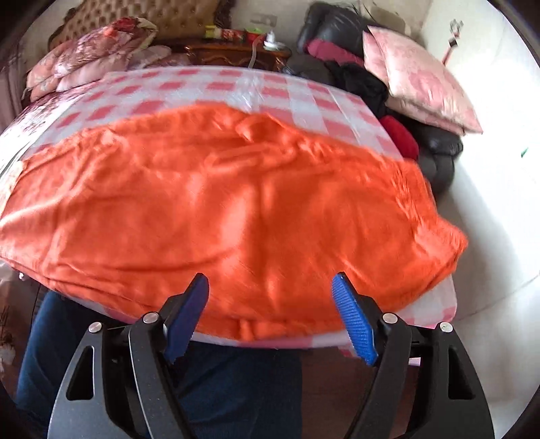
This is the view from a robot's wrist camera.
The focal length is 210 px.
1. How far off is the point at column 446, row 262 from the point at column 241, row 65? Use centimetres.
120.6 centimetres.
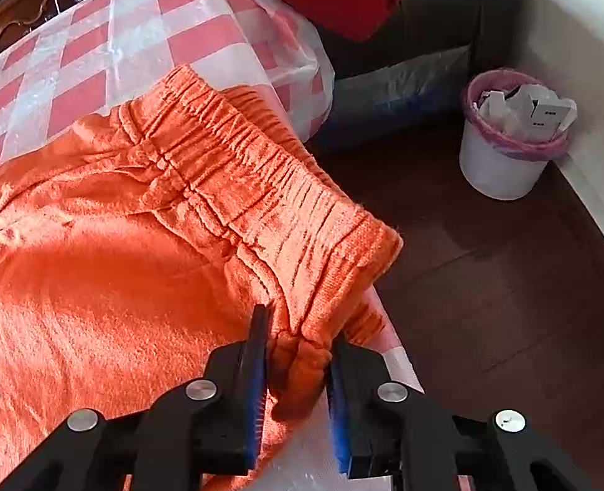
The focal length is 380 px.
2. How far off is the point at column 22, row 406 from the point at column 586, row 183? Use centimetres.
99.7 centimetres.
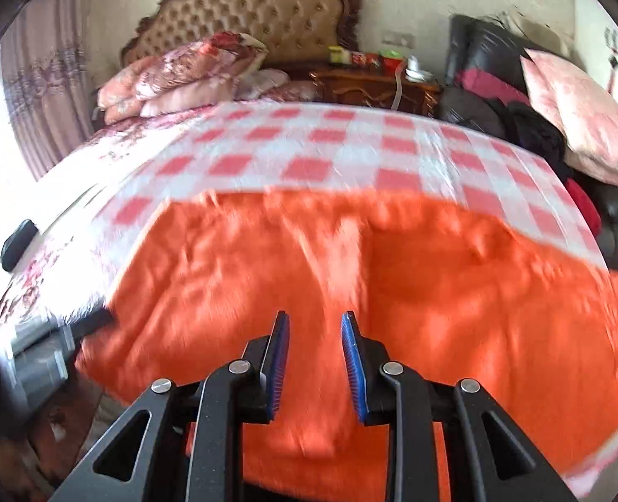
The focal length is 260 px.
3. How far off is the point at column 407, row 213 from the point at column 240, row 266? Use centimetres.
14.7 centimetres.
